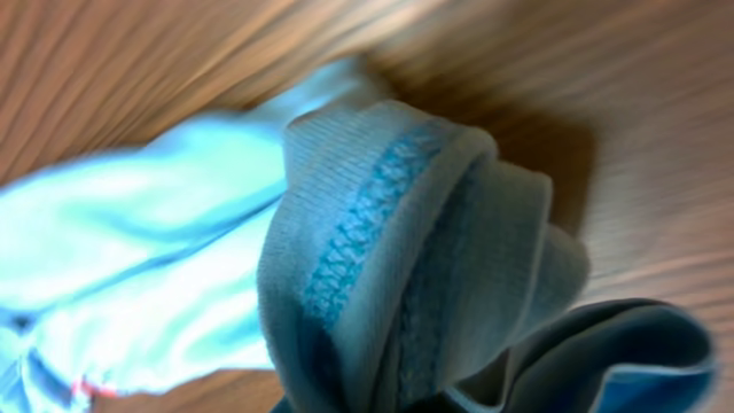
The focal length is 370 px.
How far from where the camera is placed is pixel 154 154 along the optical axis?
177 millimetres

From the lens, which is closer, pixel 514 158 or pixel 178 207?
pixel 514 158

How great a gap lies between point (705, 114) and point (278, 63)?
0.15m

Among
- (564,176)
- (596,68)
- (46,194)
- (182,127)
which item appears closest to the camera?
(596,68)

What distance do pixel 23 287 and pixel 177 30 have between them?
0.24 metres

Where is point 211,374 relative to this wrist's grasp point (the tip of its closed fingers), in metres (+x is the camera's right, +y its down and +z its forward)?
(-0.120, 0.100, 0.198)

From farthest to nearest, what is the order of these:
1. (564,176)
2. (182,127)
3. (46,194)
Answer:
(46,194), (182,127), (564,176)

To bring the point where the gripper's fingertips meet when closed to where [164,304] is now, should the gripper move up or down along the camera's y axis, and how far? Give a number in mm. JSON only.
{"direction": "down", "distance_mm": 26}

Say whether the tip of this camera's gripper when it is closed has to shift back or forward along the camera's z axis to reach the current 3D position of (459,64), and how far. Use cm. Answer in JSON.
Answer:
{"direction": "forward", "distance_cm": 3.4}

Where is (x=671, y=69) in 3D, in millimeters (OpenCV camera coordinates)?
(96, -42, 115)

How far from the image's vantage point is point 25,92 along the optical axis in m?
0.18

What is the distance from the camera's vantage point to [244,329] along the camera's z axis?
0.22m

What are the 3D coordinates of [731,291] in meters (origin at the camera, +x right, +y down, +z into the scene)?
(0.150, 0.035, 0.150)

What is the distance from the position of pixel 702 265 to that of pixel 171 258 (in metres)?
0.25

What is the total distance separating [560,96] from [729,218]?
3.12 inches

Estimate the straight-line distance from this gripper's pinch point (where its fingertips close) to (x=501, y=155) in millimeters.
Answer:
89

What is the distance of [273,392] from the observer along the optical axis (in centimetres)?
28.8

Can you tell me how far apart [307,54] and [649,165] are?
13.0cm

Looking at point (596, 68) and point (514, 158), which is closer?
point (596, 68)

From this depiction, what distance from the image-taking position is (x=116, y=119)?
17.7 centimetres

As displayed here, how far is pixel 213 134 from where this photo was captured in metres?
0.16

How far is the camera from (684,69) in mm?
114

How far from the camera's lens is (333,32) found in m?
0.13

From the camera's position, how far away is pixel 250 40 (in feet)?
0.46

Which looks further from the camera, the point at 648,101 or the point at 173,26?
the point at 173,26

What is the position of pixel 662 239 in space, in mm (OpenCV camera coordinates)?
(118, 14, 145)

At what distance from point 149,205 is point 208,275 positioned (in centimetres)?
5.0
